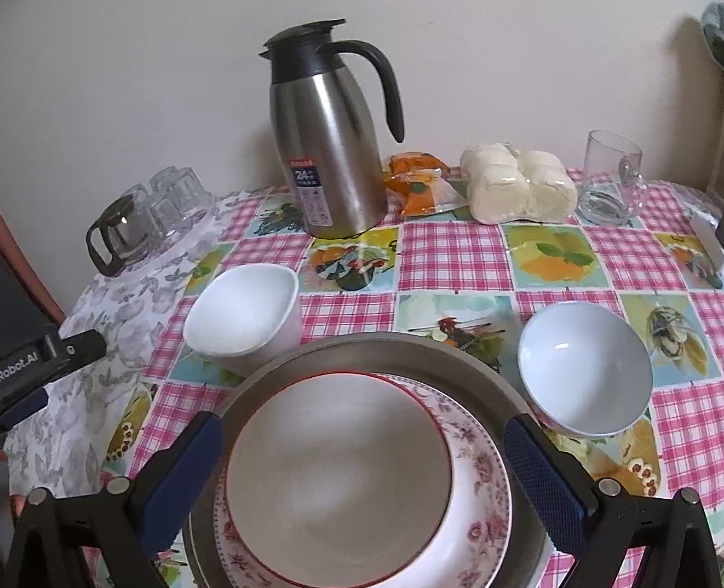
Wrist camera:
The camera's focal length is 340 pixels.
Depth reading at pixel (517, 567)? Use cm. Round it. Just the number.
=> 12
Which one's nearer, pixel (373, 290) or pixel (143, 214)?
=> pixel (373, 290)
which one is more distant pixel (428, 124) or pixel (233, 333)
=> pixel (428, 124)
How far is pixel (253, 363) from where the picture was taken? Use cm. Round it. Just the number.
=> 27
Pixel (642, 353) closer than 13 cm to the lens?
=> No.
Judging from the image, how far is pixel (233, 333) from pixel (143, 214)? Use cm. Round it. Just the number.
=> 33
